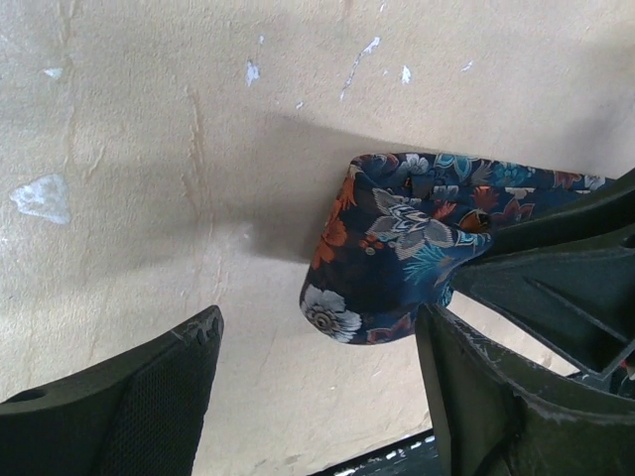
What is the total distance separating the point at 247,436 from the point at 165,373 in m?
0.143

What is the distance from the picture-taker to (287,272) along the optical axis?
20.2 cm

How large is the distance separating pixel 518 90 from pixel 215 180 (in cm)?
16.7

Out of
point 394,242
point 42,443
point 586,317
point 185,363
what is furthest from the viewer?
point 586,317

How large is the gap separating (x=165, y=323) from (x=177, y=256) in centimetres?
3.1

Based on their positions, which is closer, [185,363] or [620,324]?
[185,363]

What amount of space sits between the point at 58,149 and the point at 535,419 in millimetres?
158

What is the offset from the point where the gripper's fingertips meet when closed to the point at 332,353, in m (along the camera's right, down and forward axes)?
(0.005, 0.037, 0.084)

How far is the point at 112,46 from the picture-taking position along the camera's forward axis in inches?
5.68

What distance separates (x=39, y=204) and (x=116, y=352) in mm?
67

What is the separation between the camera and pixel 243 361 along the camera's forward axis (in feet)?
0.685

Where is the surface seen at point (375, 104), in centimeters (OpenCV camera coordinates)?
(2.6, -6.0, 19.0)

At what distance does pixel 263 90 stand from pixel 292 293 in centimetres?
9.3

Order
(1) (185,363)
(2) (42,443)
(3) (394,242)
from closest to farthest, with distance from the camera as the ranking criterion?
(2) (42,443) < (1) (185,363) < (3) (394,242)

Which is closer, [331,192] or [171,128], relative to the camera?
[171,128]

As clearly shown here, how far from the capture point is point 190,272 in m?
0.182

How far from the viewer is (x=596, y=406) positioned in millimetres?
61

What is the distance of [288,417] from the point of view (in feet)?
0.768

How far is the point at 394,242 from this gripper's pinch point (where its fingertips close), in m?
0.036

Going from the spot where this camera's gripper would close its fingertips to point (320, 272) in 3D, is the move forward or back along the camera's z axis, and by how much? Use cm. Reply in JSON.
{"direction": "forward", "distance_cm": 1.9}

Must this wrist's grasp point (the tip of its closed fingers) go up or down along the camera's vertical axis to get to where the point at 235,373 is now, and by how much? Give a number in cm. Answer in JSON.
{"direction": "down", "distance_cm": 3.9}

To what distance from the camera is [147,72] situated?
0.151 m

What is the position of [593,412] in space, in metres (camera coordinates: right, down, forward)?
(0.039, 0.024, 0.056)

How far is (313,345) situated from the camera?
8.82 inches

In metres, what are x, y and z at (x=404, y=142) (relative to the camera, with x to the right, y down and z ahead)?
(0.042, -0.046, 0.204)

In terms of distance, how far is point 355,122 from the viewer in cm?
18.9

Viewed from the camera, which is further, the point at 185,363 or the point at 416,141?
the point at 416,141
